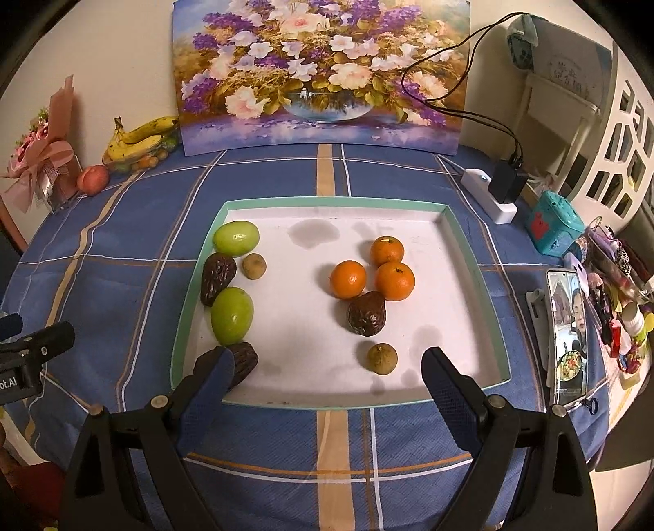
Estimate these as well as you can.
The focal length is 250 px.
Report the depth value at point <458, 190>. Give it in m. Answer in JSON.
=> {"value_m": 0.368}
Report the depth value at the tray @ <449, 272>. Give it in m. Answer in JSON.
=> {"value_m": 0.264}
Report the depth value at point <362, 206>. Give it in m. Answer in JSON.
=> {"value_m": 0.299}
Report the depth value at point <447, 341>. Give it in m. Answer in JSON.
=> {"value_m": 0.218}
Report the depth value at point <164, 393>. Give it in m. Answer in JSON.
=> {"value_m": 0.180}
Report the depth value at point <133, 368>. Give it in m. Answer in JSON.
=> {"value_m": 0.189}
